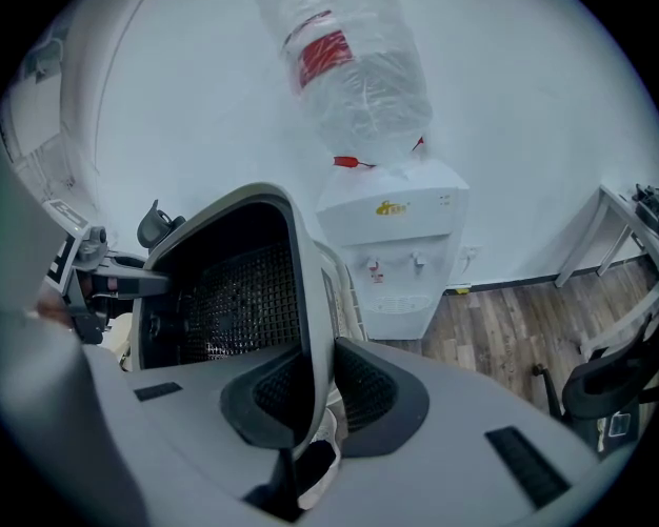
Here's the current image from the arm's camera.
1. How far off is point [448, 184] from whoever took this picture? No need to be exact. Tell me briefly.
0.21 m or so.
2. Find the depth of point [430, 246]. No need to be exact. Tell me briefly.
Point [430, 246] sits about 0.31 m away.
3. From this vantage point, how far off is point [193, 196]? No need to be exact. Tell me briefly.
Around 0.71 m.
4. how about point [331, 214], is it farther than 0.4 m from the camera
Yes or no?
No.
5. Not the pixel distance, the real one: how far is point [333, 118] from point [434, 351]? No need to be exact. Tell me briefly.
approx 0.99 m
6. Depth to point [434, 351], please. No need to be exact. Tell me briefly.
0.67 m, roughly.
